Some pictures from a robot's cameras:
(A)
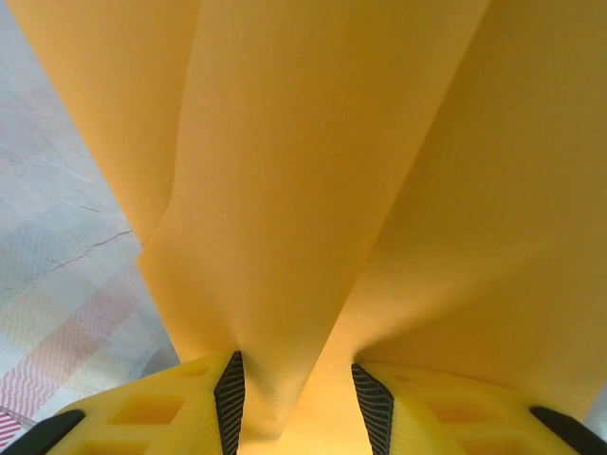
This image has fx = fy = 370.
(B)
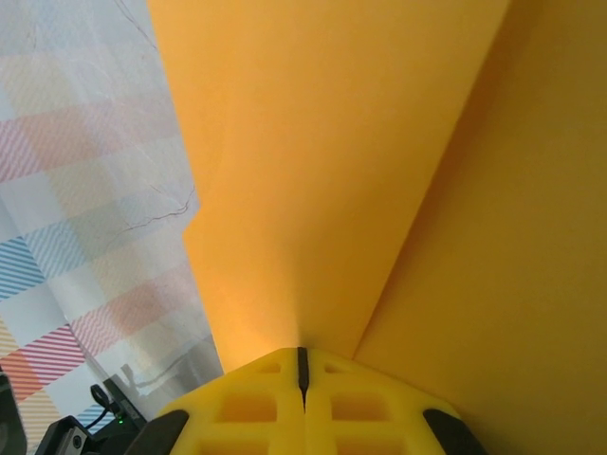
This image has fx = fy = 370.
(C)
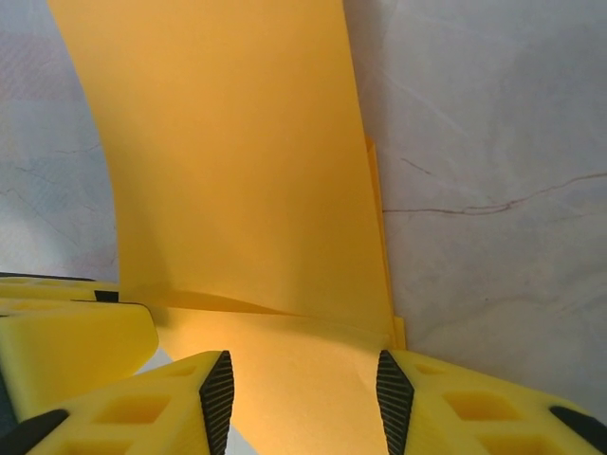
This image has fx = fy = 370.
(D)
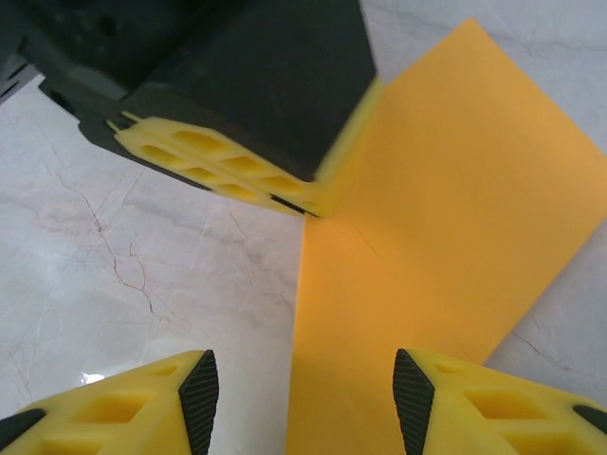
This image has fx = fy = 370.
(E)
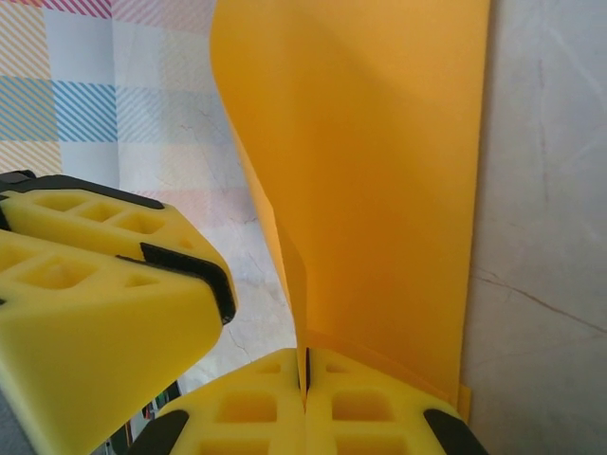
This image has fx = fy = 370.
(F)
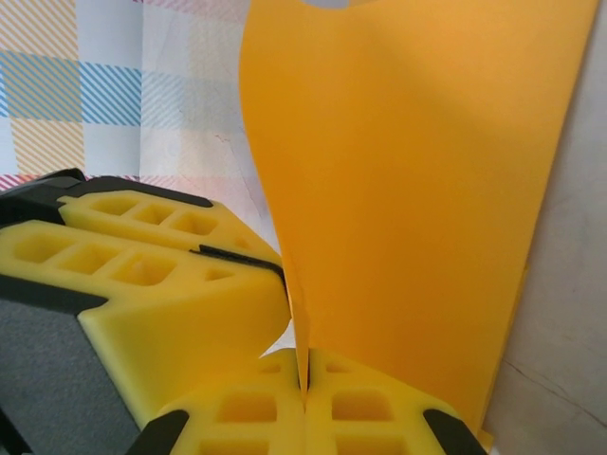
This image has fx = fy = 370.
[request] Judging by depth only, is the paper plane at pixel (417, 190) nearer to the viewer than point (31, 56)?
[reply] yes
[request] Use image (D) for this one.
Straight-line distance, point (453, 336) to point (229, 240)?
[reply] 100 mm
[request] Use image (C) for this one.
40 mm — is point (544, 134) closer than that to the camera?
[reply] no
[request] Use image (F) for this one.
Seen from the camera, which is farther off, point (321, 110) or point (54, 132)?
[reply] point (54, 132)
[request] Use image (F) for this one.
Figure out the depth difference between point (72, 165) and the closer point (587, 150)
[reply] 516 mm
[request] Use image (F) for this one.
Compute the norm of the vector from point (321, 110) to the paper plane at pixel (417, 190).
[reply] 48 mm
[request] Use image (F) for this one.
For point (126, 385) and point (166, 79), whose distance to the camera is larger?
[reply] point (166, 79)
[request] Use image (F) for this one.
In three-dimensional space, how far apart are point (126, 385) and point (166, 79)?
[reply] 363 mm
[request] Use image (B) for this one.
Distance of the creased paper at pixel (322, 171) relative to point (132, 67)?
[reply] 68 mm
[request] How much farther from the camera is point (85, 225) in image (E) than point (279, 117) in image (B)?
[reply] 25 mm
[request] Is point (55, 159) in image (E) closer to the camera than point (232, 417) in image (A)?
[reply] no
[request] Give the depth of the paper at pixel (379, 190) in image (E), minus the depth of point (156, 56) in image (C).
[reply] -20 mm
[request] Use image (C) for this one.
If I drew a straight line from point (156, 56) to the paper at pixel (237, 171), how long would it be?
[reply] 43 mm
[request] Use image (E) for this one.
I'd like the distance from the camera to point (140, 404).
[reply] 74 mm
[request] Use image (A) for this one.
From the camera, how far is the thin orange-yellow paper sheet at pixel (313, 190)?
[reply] 61 mm
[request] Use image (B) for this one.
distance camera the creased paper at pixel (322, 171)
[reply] 64 mm
